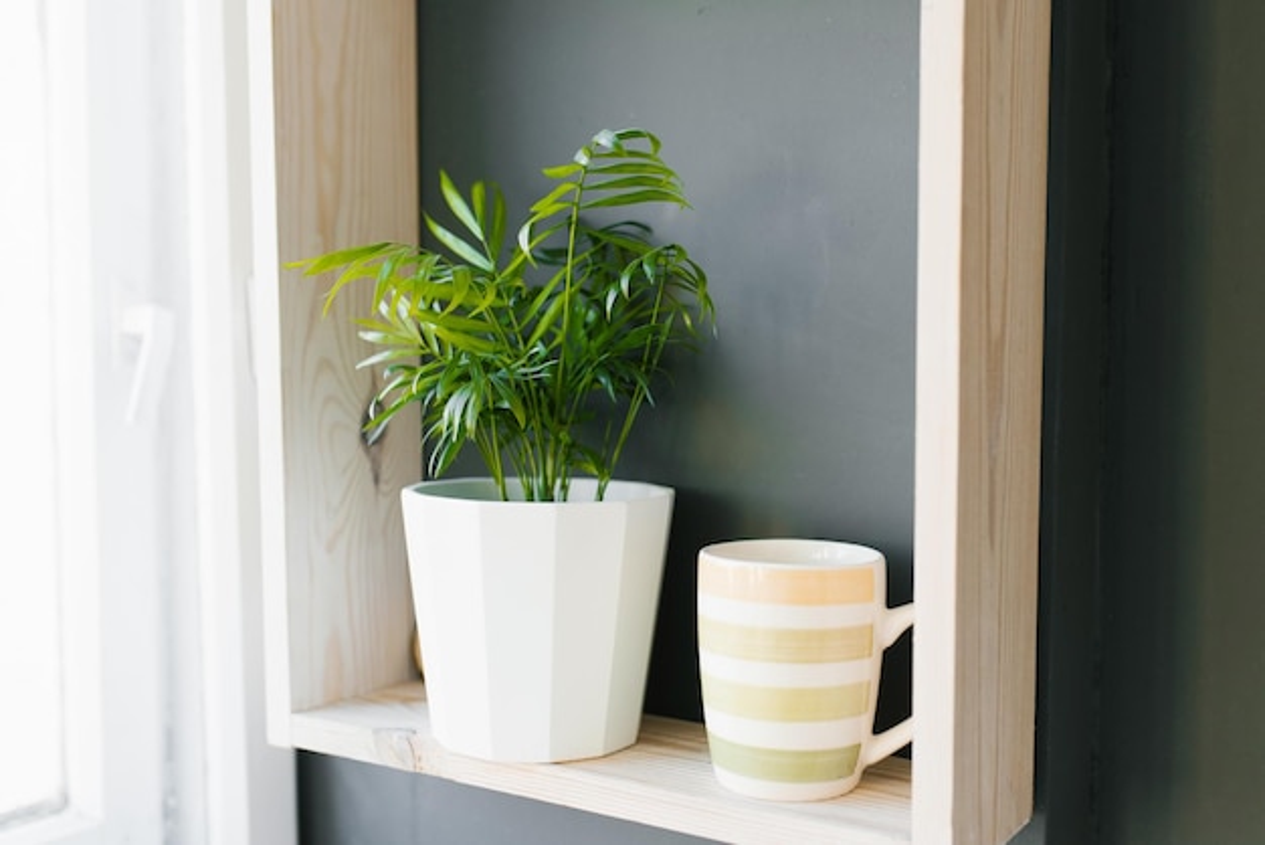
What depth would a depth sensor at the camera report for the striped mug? Roughly 79.5 centimetres.
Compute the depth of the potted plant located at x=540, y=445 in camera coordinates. Roughly 89.2 centimetres.
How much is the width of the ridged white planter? Roughly 11.5 centimetres.
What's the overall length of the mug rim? Roughly 8.3 centimetres.
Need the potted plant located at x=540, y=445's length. Roughly 26.8 centimetres.
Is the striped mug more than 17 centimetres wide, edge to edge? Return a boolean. False
